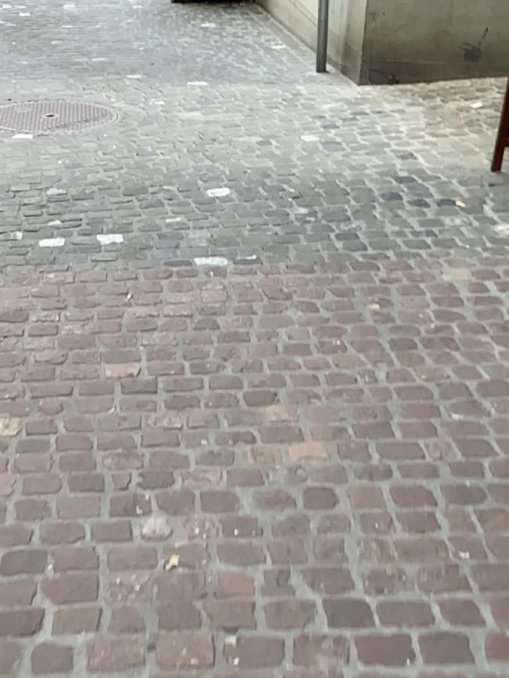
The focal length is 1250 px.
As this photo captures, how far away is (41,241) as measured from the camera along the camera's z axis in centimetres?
442

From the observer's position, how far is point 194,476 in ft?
9.60

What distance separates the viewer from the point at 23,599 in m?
2.47

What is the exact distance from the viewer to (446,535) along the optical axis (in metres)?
2.70

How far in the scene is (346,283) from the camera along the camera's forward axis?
4078 mm

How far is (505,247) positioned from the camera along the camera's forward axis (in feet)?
14.4

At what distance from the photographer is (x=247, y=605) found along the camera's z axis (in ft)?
8.09

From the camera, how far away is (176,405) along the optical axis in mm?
3265

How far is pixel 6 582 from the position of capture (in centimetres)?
252
